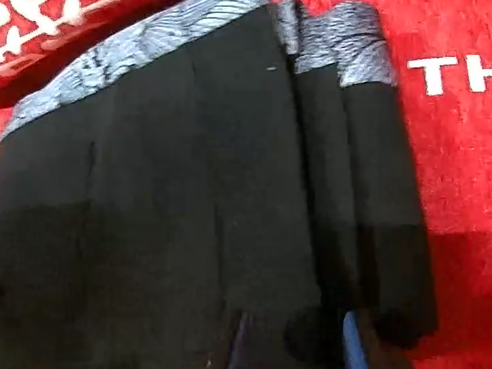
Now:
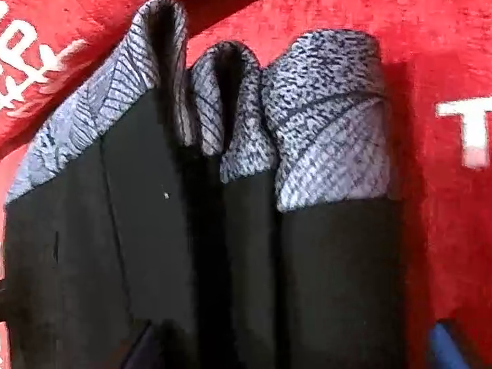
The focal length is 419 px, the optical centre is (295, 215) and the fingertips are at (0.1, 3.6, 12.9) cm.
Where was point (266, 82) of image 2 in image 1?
[321, 23]
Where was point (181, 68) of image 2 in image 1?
[274, 4]
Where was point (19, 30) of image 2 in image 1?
out of view
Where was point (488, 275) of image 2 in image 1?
[449, 154]
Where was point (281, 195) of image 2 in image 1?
[343, 77]
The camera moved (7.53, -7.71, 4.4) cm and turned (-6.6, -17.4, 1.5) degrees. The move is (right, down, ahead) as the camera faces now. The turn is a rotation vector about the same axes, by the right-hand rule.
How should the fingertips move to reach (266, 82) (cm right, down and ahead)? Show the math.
Same point in image 1: (321, 23)
Lens distortion: noticeable, but triangulation still works here
Corrected for the turn = (321, 23) rotated by (6.6, 17.4, -1.5) degrees = (455, -58)
Shift in x = 455 − 266 = 189 px
Pixels from centre = 455 − 295 = 160 px
Depth = (focal length × move right − pixels from centre × move ahead) / shift = (419 × 7.53 − 160 × 4.4) / 189 = (3155.07 − 704) / 189 = 2451.07 / 189 = 13.0 cm
Right of the camera ≈ -0.9 cm
Down from the camera ≈ -4.3 cm
From the fingertips = (right, down, depth) − fingertips = (-0.9, -4.3, 13.0) − (0.1, 3.6, 12.9) = (-1.0, -7.9, 0.1) cm
Is that point where the fingertips would close? no
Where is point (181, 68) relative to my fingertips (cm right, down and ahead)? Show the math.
Same point in image 1: (274, 4)
Lens distortion: noticeable, but triangulation still works here
Corrected for the turn = (274, 4) rotated by (6.6, 17.4, -1.5) degrees = (400, -70)
Shift in x = 400 − 181 = 219 px
Pixels from centre = 400 − 295 = 105 px
Depth = (focal length × move right − pixels from centre × move ahead) / shift = (419 × 7.53 − 105 × 4.4) / 219 = (3155.07 − 462) / 219 = 2693.07 / 219 = 12.3 cm
Right of the camera ≈ -3.6 cm
Down from the camera ≈ -4.7 cm
From the fingertips = (right, down, depth) − fingertips = (-3.6, -4.7, 12.3) − (0.1, 3.6, 12.9) = (-3.7, -8.3, -0.6) cm
Is that point where the fingertips would close? no
